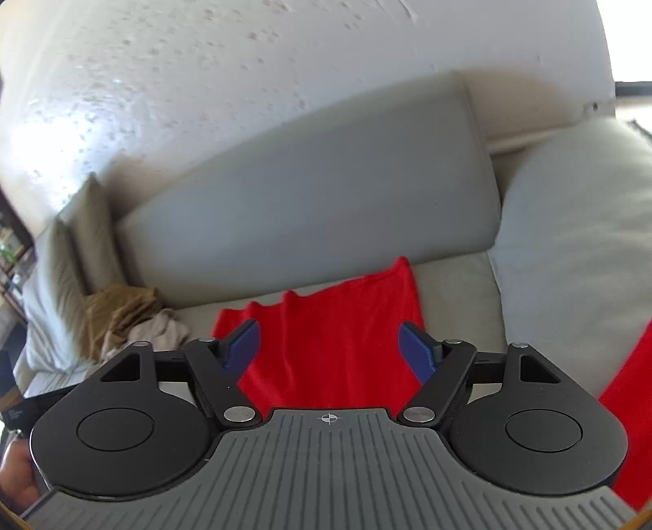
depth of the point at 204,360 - 0.08 metres
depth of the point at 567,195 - 0.29 metres
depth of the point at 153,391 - 0.06 metres
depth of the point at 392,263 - 0.46 metres
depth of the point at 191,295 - 0.66 metres
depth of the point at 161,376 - 0.08 metres
